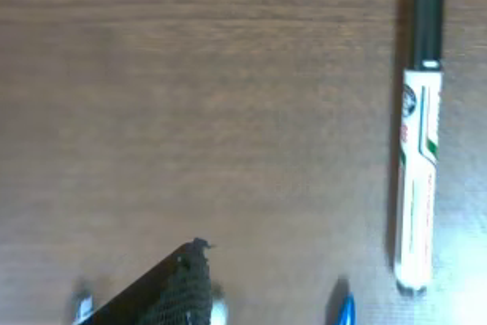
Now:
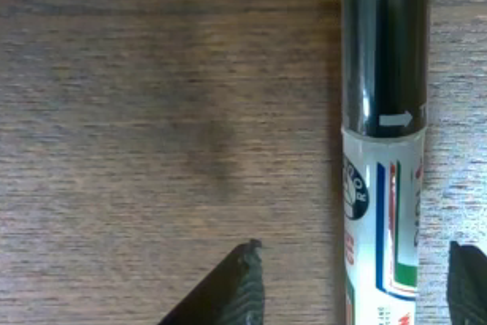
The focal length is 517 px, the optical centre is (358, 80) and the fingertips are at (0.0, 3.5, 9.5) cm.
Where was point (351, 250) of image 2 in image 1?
[405, 133]
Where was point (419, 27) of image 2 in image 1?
[439, 30]
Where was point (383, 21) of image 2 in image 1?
[426, 24]
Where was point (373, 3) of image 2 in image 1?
[423, 17]
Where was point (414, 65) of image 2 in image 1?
[438, 43]
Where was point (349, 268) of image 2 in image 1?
[403, 144]
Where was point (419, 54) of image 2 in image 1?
[440, 39]
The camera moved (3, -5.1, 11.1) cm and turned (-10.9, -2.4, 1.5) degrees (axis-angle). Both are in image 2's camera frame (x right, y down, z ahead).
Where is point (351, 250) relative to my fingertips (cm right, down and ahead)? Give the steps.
In image 1: (405, 133)
Lens distortion: small
With the camera's turn undone = (405, 133) rotated by (10.9, 2.4, -1.5) degrees = (427, 33)
Disparity in y = 33 - 250 = -217 px
Pixels from centre = 33 - 80 = -47 px
Depth = (focal length * move down - pixels from centre * move ahead) / disparity = (517 * (-5.1) - (-47) * 11.1) / (-217) = (-2636.7 - (-521.7)) / (-217) = -2115 / (-217) = 9.7 cm
Right of the camera = (x - centre x) * depth / focal length = (351 - 358) * 9.7 / 517 = -0.1 cm
Down from the camera = (y - centre y) * depth / focal length = (250 - 80) * 9.7 / 517 = 3.2 cm
Offset = (right, down, depth) - fingertips = (-0.1, 3.2, 9.7) - (0.0, 3.5, 9.5) = (-0.1, -0.3, 0.2) cm
Between the fingers? yes
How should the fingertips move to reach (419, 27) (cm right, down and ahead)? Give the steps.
In image 1: (439, 30)
Lens distortion: small
With the camera's turn undone = (439, 30) rotated by (10.9, 2.4, -1.5) degrees = (462, -76)
Disparity in y = -76 - 27 = -103 px
Pixels from centre = -76 - 80 = -156 px
Depth = (focal length * move down - pixels from centre * move ahead) / disparity = (517 * (-5.1) - (-156) * 11.1) / (-103) = (-2636.7 - (-1731.6)) / (-103) = -905.1 / (-103) = 8.8 cm
Right of the camera = (x - centre x) * depth / focal length = (419 - 358) * 8.8 / 517 = 1.0 cm
Down from the camera = (y - centre y) * depth / focal length = (27 - 80) * 8.8 / 517 = -0.9 cm
Offset = (right, down, depth) - fingertips = (1.0, -0.9, 8.8) - (0.0, 3.5, 9.5) = (1.0, -4.4, -0.7) cm
Between the fingers? no
